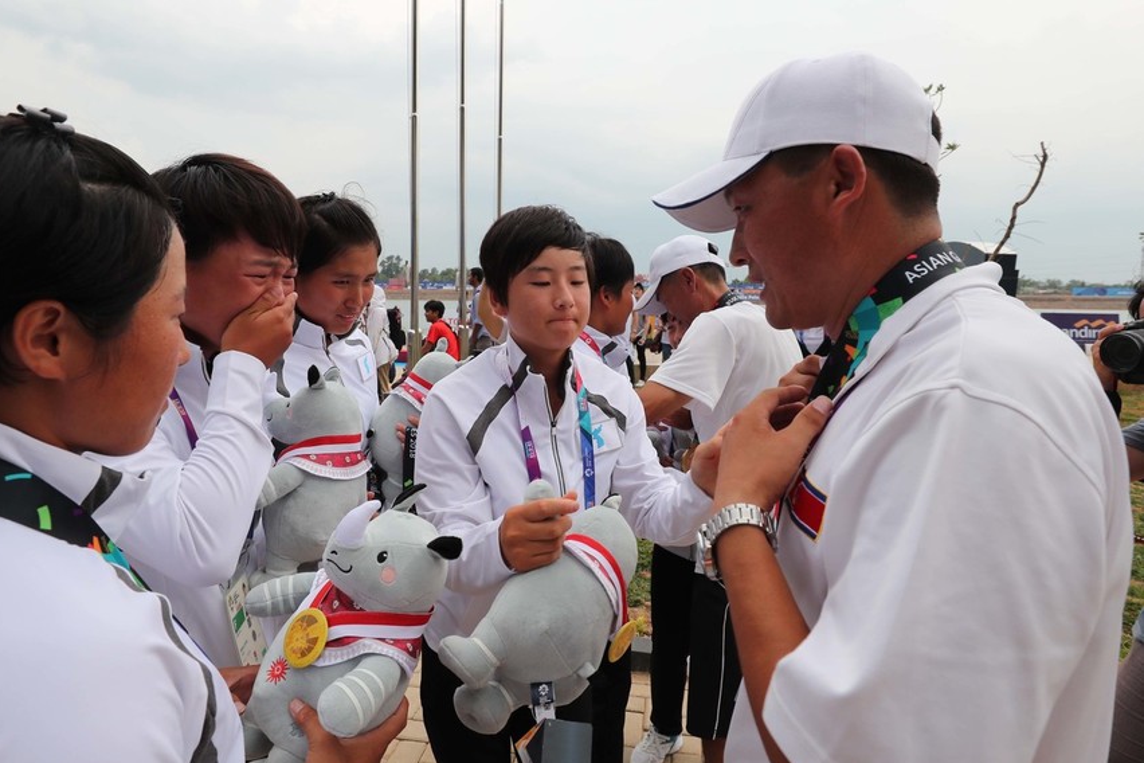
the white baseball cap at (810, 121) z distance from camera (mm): 719
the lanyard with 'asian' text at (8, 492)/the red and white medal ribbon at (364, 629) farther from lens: red and white medal ribbon
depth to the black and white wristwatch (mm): 690
